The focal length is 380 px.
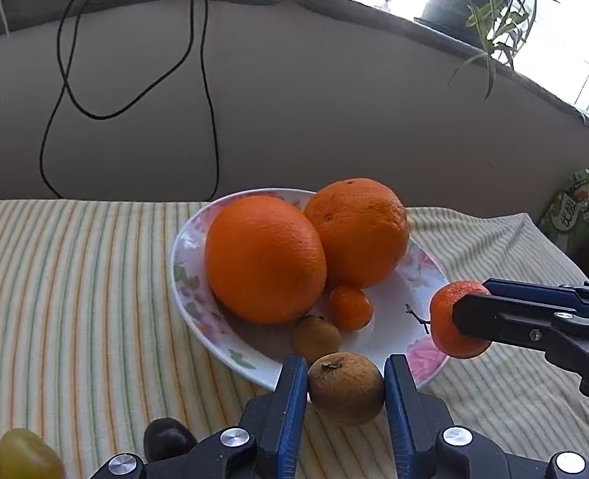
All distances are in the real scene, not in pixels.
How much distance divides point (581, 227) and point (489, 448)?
0.85 meters

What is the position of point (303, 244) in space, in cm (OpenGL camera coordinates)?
(0.4, -0.2, -19.0)

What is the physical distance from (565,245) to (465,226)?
0.55 m

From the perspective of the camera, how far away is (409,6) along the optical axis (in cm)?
104.9

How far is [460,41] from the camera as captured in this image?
496 mm

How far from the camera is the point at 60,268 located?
21.1 cm

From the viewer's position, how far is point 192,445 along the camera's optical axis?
5.46 inches

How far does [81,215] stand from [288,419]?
247mm

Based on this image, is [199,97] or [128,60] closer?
[128,60]

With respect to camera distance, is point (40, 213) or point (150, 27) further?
point (150, 27)

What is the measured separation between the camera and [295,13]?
0.40m

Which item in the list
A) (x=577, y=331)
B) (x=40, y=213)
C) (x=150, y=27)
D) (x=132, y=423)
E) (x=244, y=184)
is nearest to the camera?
(x=577, y=331)

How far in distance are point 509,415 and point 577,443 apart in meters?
0.07

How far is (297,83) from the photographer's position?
0.46m

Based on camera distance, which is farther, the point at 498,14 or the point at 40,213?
the point at 498,14

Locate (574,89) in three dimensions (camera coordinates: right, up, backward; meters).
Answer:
(1.420, 0.833, -1.444)

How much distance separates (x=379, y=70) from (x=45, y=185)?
48.3 cm

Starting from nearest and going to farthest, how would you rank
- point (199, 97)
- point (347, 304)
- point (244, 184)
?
point (347, 304), point (199, 97), point (244, 184)

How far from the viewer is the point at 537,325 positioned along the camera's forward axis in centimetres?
11.5

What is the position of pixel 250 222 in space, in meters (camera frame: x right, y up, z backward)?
(-0.022, 0.008, -0.188)

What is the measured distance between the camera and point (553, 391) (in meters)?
0.21

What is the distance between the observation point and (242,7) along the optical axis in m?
0.38

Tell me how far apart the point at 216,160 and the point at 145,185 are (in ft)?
0.34
